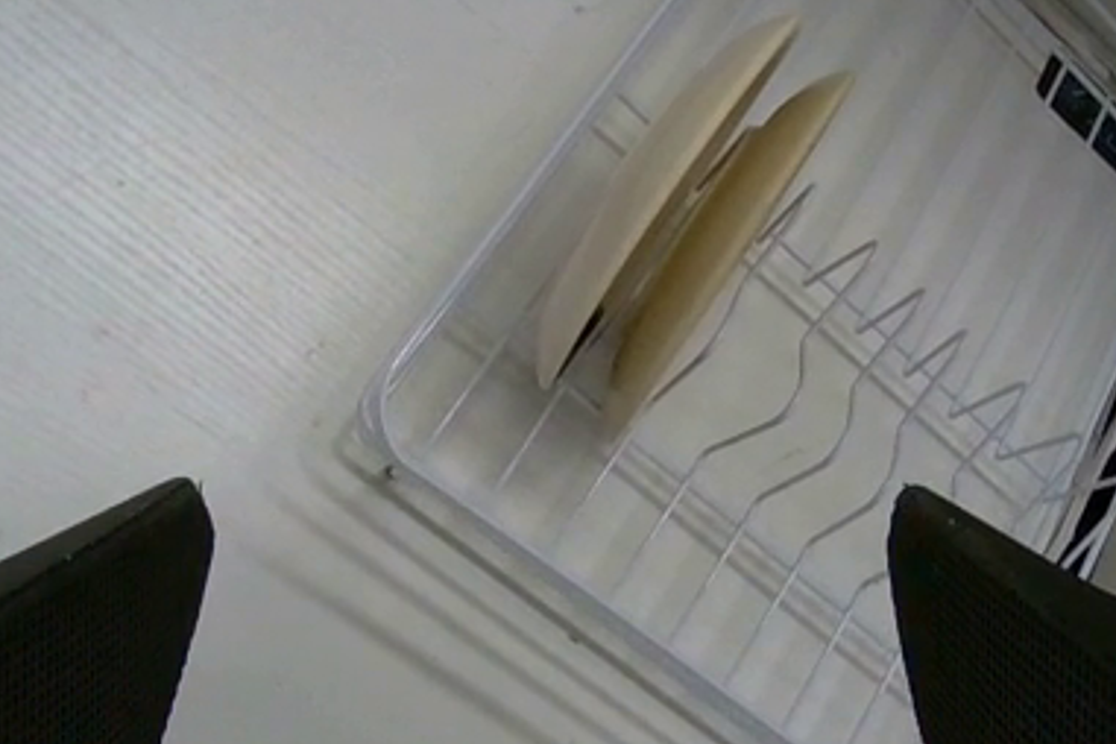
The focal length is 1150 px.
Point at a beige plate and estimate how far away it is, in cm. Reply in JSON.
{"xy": [651, 188], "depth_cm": 32.3}
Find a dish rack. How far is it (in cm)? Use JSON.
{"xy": [932, 314], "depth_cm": 53.7}
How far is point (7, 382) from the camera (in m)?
0.372
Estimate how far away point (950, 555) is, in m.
0.124
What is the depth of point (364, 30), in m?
0.439
